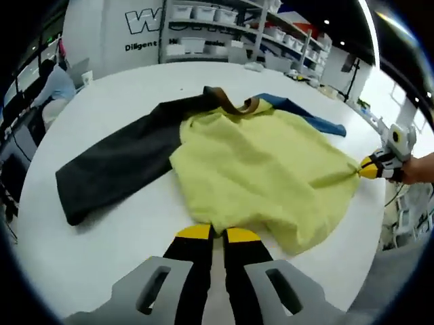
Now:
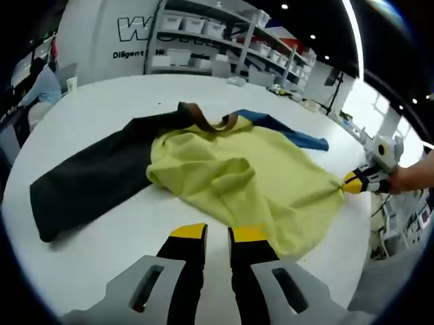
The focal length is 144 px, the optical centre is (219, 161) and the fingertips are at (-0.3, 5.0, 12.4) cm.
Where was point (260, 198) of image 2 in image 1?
[280, 179]
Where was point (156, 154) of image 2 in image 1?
[185, 135]
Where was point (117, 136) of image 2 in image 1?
[145, 120]
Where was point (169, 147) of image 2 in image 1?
[197, 129]
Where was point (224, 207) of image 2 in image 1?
[245, 188]
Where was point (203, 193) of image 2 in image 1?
[227, 173]
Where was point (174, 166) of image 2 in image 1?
[202, 146]
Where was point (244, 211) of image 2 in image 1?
[265, 192]
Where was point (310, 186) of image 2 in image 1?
[328, 168]
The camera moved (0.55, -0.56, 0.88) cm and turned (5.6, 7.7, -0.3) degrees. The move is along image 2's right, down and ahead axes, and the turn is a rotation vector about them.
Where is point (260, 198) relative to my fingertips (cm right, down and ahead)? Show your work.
In image 1: (280, 179)
Lens distortion: small
With the camera's turn undone = (280, 179) rotated by (-5.6, -7.7, 0.3) degrees = (259, 193)
Disparity in y = 193 - 198 = -5 px, too small to triangulate
Depth by eye ~ 15.3 cm
Right of the camera ~ 4.5 cm
Down from the camera ~ 4.1 cm
From the fingertips = (right, down, depth) - fingertips = (4.5, 4.1, 15.3) - (-0.3, 5.0, 12.4) = (4.8, -0.9, 2.9) cm
If I closed now, would that point be between the fingertips? no
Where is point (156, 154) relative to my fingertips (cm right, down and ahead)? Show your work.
In image 1: (185, 135)
Lens distortion: small
With the camera's turn undone = (185, 135) rotated by (-5.6, -7.7, 0.3) degrees = (164, 148)
Disparity in x = 164 - 156 = 8 px, too small to triangulate
Depth by eye ~ 19.3 cm
Right of the camera ~ -9.0 cm
Down from the camera ~ -1.0 cm
From the fingertips = (right, down, depth) - fingertips = (-9.0, -1.0, 19.3) - (-0.3, 5.0, 12.4) = (-8.7, -6.0, 6.9) cm
If I closed now, would that point be between the fingertips? no
